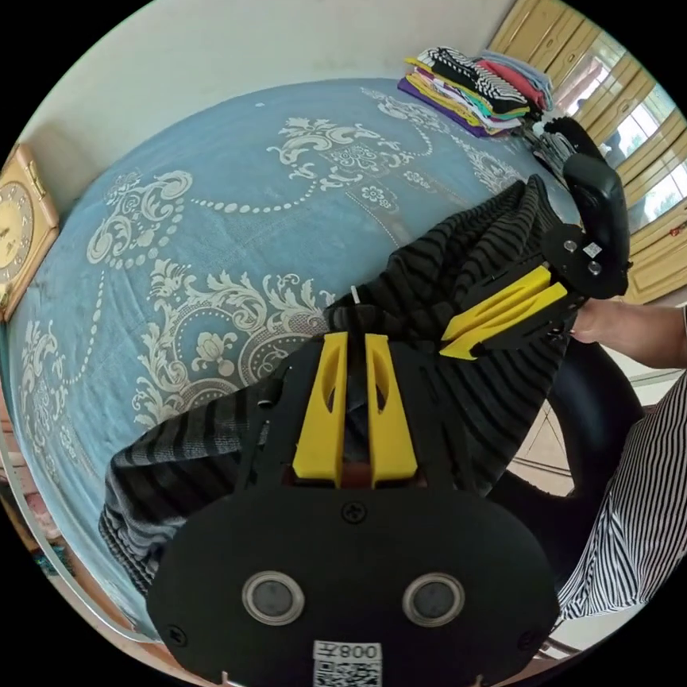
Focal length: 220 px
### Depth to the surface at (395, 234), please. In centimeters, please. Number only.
35.5

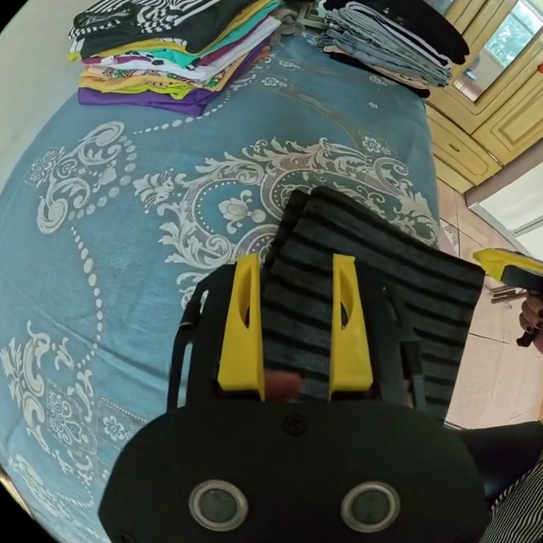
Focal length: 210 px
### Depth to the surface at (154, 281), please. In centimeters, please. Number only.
28.0

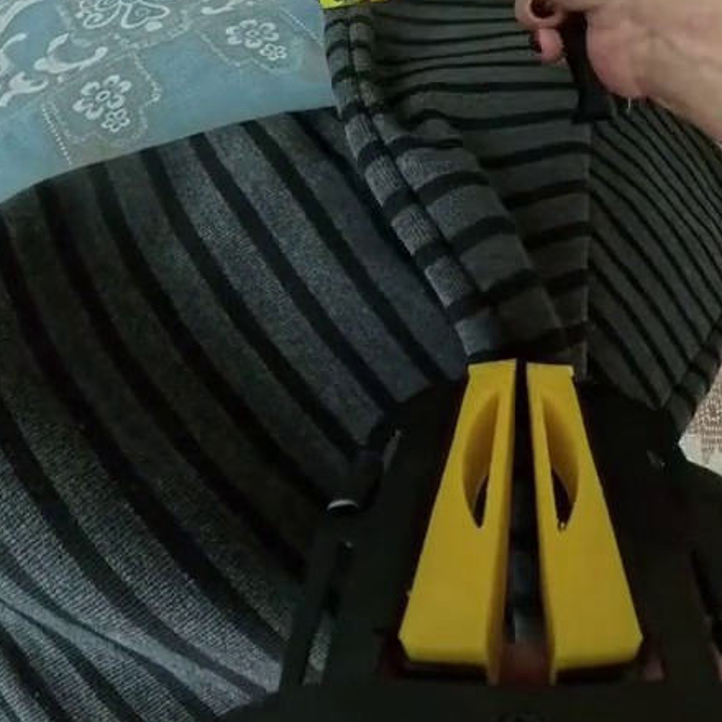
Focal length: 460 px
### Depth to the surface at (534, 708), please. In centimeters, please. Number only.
4.4

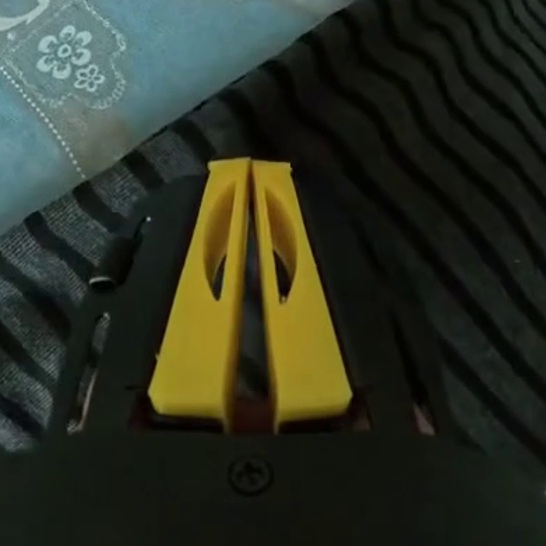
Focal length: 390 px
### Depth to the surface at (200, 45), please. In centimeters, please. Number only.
24.5

